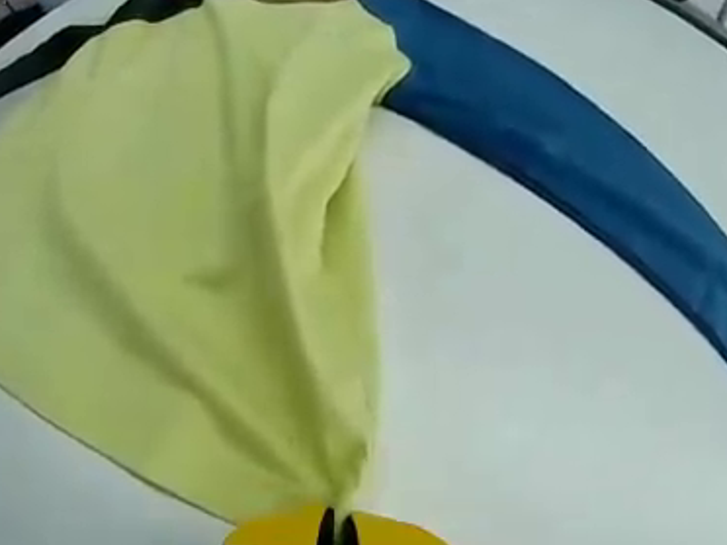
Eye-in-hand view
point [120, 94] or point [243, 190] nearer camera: Point [243, 190]
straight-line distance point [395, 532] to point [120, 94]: 28.6 cm
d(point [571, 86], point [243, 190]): 23.2 cm
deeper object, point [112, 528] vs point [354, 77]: Point [354, 77]
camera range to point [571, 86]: 24.3 cm
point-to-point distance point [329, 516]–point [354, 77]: 20.5 cm
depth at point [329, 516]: 9.2 cm
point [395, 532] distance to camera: 8.7 cm
